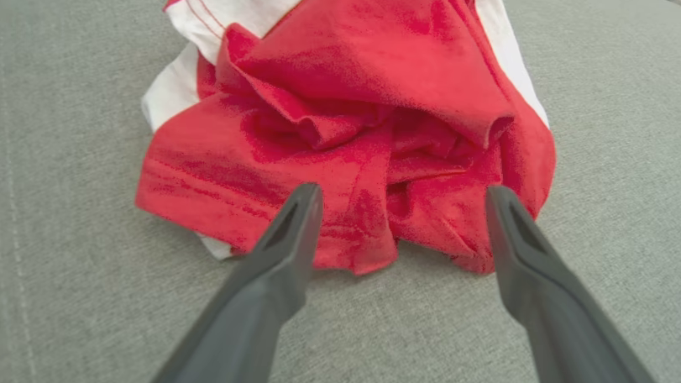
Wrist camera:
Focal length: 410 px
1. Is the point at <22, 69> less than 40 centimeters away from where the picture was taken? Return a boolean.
true
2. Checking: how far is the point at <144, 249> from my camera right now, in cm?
approx. 17.3 centimeters
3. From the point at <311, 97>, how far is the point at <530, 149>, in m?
approx. 0.096 meters
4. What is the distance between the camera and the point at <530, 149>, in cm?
approx. 17.0 centimeters
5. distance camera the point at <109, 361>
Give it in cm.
approx. 15.5 centimeters
